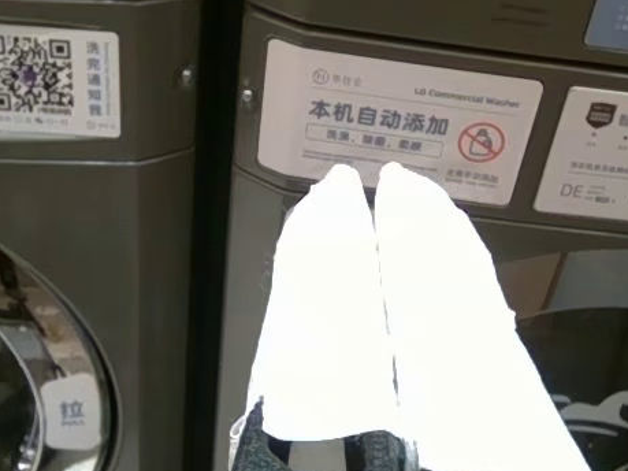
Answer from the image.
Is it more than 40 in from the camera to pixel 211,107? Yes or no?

no

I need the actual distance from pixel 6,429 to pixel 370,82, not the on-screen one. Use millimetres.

Looks like 504 mm.

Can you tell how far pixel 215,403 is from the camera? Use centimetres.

About 88.0 cm.

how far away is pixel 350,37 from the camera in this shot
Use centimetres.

That's 60.3 cm.

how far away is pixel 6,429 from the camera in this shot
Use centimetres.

I'd say 85.9 cm.

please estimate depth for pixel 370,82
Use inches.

About 24.5 in from the camera.

